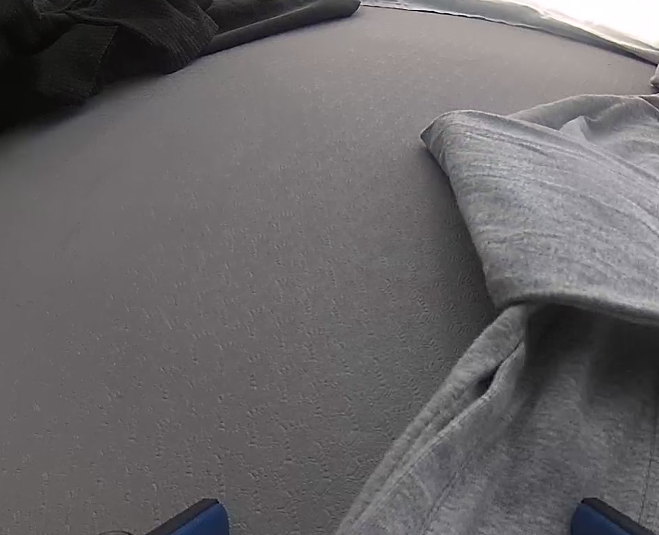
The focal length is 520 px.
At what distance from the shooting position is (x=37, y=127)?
41.8 cm

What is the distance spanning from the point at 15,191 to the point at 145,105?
128mm

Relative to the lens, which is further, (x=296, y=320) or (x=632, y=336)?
(x=296, y=320)

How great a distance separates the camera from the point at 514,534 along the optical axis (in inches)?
4.74

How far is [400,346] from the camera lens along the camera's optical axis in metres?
0.187

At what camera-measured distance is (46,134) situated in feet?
1.310

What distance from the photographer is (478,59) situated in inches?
16.78

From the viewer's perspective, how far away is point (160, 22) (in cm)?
43.9

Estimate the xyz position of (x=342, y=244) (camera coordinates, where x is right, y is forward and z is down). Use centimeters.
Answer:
(0.6, 23.4, -1.1)

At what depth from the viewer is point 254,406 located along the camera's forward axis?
0.173 meters

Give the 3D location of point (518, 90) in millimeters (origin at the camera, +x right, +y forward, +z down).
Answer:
(139, 370, -143)

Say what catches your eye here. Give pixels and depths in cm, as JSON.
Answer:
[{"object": "dark clothes", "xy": [3, 63], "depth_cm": 39.2}, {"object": "grey hoodie", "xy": [646, 434], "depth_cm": 13.8}]

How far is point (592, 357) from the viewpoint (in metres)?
0.158

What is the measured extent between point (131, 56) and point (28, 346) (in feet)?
1.118

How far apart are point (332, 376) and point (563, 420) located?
0.080 metres

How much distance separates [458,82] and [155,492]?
0.349m

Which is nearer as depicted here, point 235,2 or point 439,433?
point 439,433

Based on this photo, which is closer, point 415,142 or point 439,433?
point 439,433
